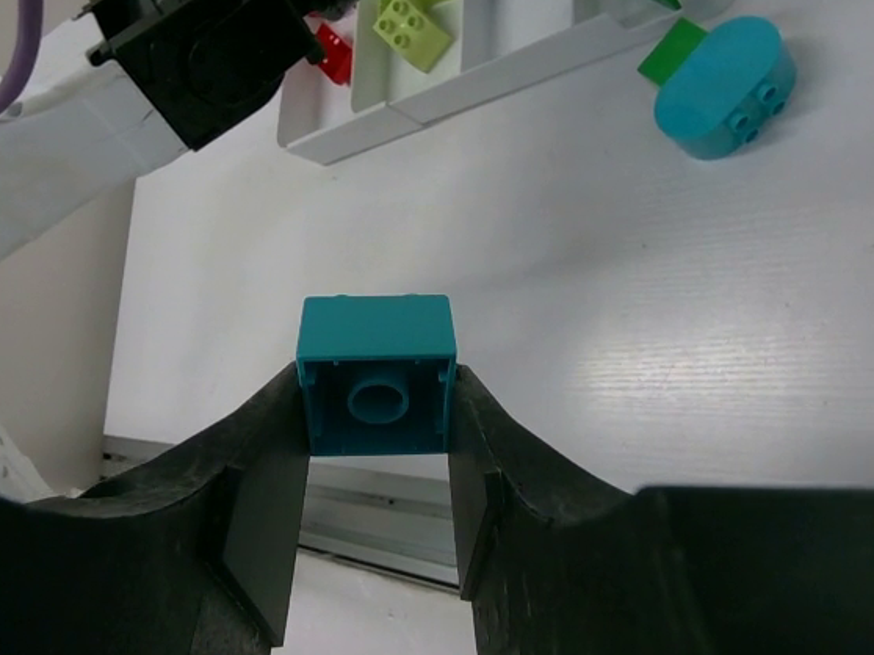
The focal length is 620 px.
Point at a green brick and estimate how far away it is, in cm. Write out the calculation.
Position in the image: (412, 35)
Endpoints: (386, 9), (439, 59)
Span in the image = √((439 − 386)² + (59 − 9)²) = 73 px
True span ≈ 5.2 cm
Distance = focal length × true span ÷ span in the image = 620 × 5.2 ÷ 73 = 44.2 cm
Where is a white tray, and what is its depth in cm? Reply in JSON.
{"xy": [527, 22], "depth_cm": 40.8}
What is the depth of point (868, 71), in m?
0.272
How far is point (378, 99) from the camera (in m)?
0.487
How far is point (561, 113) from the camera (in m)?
0.381
